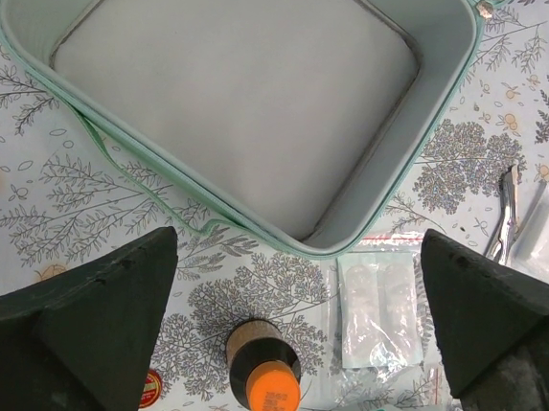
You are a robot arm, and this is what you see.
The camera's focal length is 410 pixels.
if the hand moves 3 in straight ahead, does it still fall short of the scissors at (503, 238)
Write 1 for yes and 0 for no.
1
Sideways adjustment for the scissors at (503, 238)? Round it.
19 cm right
